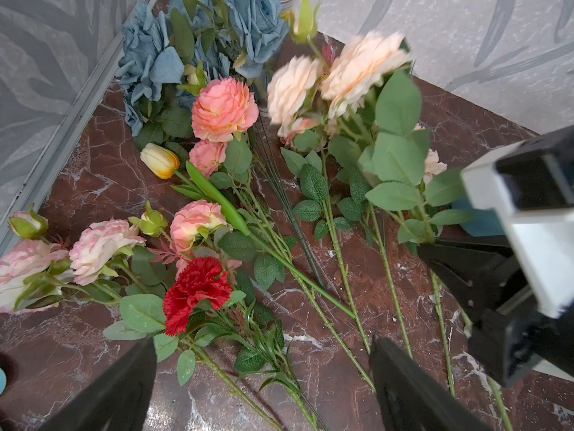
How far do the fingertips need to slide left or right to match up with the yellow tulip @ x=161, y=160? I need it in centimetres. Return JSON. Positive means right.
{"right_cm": -12.1}
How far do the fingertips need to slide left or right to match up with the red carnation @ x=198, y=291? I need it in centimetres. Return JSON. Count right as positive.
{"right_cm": -5.5}
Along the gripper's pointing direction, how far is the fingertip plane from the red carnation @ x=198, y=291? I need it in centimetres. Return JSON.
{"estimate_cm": 9.4}
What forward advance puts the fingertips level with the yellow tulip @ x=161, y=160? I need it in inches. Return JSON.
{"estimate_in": 8.7}
